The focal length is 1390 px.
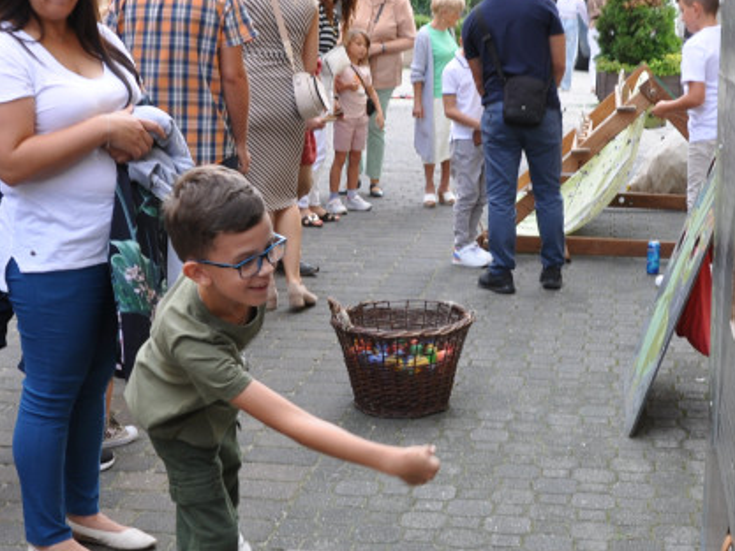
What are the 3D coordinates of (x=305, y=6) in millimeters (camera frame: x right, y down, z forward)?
(-334, -1452, 7555)

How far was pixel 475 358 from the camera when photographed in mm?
7309

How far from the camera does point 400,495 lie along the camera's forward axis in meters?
5.26

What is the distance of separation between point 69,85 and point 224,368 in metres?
1.29

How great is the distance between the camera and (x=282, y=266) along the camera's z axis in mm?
8966

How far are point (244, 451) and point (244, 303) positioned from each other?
103 inches

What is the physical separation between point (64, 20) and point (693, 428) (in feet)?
11.0

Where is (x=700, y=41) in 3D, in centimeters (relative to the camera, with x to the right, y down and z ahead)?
(204, -144, 866)

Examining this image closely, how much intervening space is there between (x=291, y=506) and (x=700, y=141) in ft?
15.0

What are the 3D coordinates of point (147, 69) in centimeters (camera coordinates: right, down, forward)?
(-93, -87, 591)

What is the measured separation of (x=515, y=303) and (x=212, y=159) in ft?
10.3

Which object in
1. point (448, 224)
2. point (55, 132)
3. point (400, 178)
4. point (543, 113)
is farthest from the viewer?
point (400, 178)

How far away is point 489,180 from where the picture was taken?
8.92 m

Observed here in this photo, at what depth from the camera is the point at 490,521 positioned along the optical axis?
16.4 feet

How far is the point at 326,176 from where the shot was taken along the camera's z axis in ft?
44.7

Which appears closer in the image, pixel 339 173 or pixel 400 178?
pixel 339 173

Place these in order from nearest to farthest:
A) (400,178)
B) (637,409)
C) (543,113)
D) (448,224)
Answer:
(637,409)
(543,113)
(448,224)
(400,178)

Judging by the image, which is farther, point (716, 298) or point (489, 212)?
point (489, 212)

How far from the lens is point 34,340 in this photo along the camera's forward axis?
4.18 metres

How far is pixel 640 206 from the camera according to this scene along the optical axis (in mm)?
12239

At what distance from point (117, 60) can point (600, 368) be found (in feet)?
11.8

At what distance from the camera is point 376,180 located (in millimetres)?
13520

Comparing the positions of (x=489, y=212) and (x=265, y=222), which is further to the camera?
(x=489, y=212)
